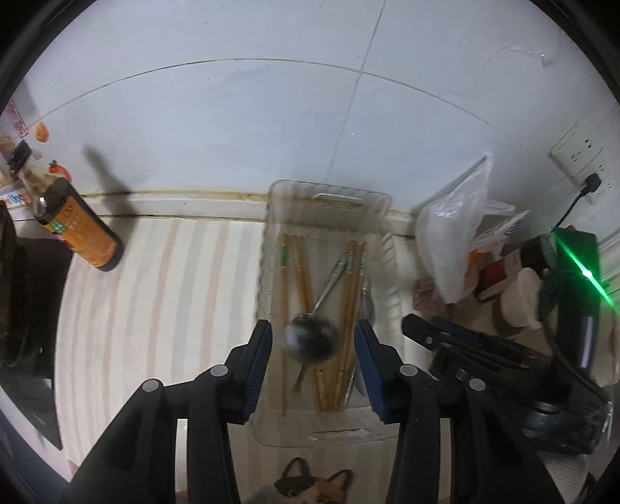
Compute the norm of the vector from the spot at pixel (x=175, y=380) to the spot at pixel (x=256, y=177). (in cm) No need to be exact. 28 cm
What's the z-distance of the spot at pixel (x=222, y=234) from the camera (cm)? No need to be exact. 33 cm
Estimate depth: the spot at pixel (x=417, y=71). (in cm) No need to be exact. 14 cm
